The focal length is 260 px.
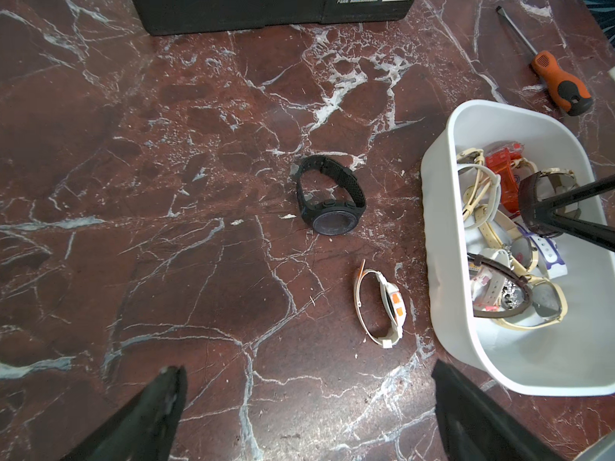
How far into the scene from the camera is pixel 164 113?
258 millimetres

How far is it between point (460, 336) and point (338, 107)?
0.819ft

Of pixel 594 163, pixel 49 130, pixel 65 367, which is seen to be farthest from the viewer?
pixel 594 163

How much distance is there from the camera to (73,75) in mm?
250

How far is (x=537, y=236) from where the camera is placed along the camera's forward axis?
0.255m

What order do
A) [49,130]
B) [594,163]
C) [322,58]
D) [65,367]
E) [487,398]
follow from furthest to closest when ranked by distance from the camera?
[594,163], [322,58], [49,130], [65,367], [487,398]

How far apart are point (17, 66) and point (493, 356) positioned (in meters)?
0.523

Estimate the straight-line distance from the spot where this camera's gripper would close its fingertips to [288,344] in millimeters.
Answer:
139

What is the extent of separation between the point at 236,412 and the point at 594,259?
34.8 centimetres

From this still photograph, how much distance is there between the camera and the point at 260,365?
21.8 centimetres

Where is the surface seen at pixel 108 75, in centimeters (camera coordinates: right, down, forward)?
(-19.8, -14.4, 25.7)

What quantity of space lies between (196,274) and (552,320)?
13.42 inches

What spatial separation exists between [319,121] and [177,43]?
0.173 m

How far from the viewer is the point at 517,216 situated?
0.272 m

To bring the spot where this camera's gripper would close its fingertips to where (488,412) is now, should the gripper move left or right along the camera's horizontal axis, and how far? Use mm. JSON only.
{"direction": "right", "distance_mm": 48}

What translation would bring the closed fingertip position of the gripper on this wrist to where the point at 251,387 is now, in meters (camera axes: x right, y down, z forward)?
(-0.047, 0.071, 0.118)

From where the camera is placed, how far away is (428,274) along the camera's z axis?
0.877ft

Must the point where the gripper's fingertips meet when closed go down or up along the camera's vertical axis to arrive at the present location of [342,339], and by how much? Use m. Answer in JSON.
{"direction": "down", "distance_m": 0.043}

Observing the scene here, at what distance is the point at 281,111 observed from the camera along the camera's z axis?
28.4cm

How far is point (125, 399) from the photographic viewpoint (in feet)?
0.641

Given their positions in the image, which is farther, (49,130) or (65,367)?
(49,130)

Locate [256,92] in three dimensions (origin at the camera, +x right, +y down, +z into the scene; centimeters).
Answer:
(-5.6, -14.3, 28.4)

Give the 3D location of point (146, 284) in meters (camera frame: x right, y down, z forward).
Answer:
(-0.135, 0.042, 0.217)

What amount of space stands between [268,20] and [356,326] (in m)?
0.329

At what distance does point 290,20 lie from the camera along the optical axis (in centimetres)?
30.7

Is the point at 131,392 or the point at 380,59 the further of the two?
the point at 380,59

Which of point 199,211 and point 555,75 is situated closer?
point 199,211
